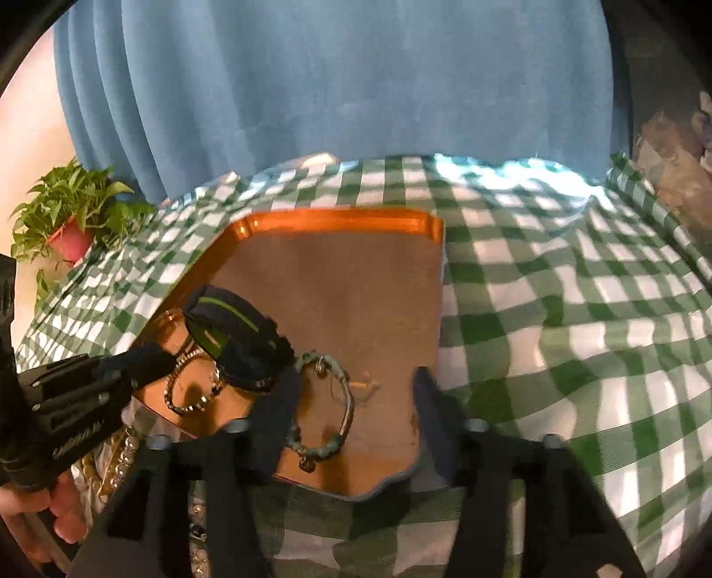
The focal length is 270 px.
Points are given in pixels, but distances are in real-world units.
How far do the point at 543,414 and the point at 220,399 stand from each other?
19.5cm

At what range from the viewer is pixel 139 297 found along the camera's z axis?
0.26 metres

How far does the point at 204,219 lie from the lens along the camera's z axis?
0.37 meters

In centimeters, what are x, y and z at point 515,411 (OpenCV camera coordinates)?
(8.7, 5.9, 12.1)

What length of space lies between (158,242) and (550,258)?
0.55m

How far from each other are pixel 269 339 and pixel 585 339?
0.666ft

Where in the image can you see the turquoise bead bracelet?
[327, 403]

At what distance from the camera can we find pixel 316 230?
294 mm

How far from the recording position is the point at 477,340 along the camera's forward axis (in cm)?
15.6

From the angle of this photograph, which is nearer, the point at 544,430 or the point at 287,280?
the point at 544,430

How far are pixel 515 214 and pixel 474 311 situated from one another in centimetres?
16.5

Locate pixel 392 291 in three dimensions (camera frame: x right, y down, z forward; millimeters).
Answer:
(29, -9, 207)

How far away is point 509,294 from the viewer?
176 millimetres

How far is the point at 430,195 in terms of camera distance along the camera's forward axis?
298 millimetres

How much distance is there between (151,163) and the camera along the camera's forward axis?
44.0cm

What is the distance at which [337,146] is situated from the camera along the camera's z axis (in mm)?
385

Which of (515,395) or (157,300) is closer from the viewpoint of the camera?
(515,395)

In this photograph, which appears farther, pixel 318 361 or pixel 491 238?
pixel 491 238
